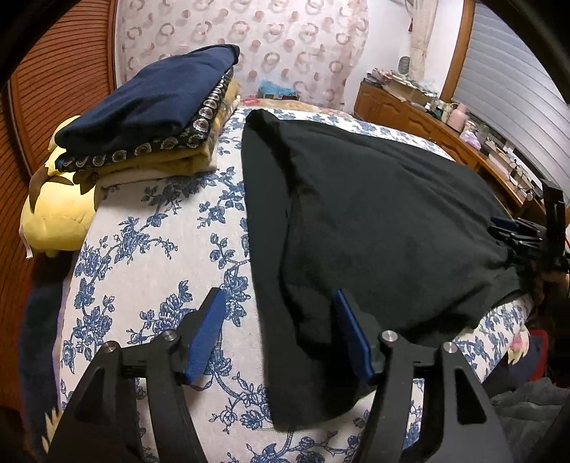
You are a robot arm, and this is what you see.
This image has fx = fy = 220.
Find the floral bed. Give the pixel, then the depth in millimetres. x=150, y=228, 142 mm
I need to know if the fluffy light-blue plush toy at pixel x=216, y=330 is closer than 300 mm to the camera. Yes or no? I don't see any fluffy light-blue plush toy in this image.
